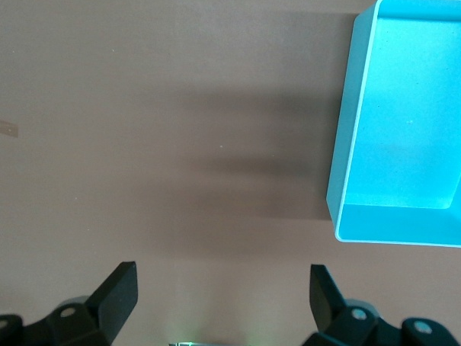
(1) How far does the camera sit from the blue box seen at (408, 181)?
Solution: 501 mm.
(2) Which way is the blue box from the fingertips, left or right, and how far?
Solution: Right 293 mm.
